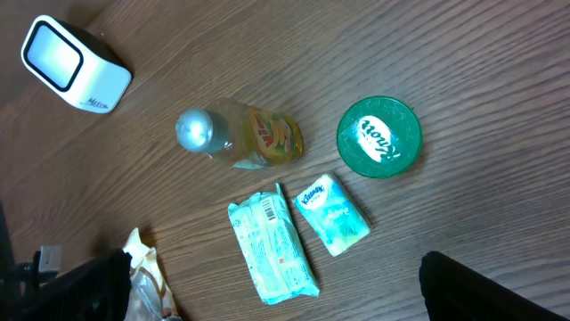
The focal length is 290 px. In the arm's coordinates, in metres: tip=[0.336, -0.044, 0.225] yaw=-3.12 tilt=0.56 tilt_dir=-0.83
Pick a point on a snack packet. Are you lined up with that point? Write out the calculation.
Snack packet: pixel (260, 218)
Where the gripper would land: (366, 189)
Gap right in the image ≈ -0.120 m
Gap up in the image ≈ -0.037 m
Image right, in the arm's axes = (cos(yaw), sin(yaw)) = (cos(-3.12), sin(-3.12)) = (-1.000, -0.022)
Image up, in the arm's axes = (-sin(yaw), cos(yaw)) = (0.022, -1.000)
Move = gap right * image right + gap up * image up = -0.120 * (-1.000, -0.022) + (-0.037) * (0.022, -1.000) = (0.119, 0.040) m
Target = tip + move = (0.336, -0.044) + (0.119, 0.040) = (0.455, -0.004) m
Distance to move = sqrt(0.119^2 + 0.040^2) = 0.126 m
Lined up (within 0.02 m)? 0.126 >= 0.02, so no
